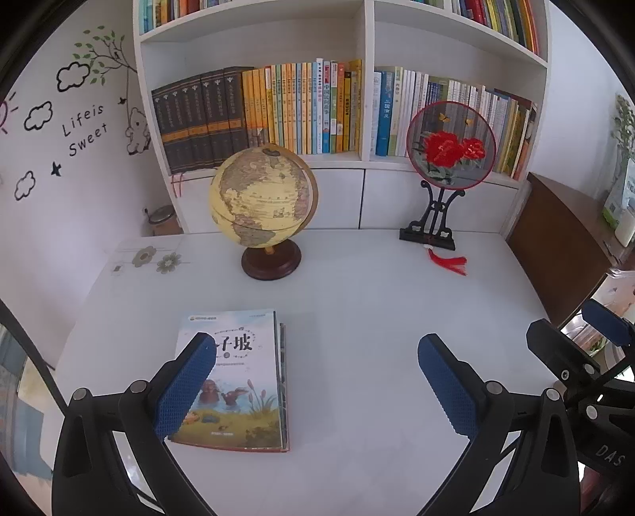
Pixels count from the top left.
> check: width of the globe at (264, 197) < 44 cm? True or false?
True.
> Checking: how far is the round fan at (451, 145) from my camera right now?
41.3 cm.
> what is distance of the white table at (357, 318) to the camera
44.9 cm.
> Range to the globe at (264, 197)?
36.4 cm.
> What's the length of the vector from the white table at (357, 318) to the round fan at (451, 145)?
41.2 cm.
